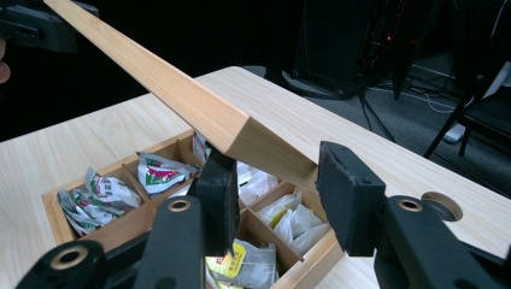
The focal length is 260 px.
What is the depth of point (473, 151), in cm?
142.7
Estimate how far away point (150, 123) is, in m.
0.49
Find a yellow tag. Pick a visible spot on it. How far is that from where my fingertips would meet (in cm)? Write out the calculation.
Where the fingertips would meet: pixel (275, 159), depth ≈ 11.2 cm
Yellow tag: pixel (224, 265), depth ≈ 22.5 cm
Forward = object depth - fingertip depth = 22.5 - 11.2 = 11.3 cm
Right of the fingertips ≈ -3.5 cm
Down from the fingertips ≈ 9.8 cm
Total distance = sqrt(forward^2 + right^2 + down^2) = sqrt(11.3^2 + (-3.5)^2 + 9.8^2) = 15.4 cm
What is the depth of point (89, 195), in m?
0.28
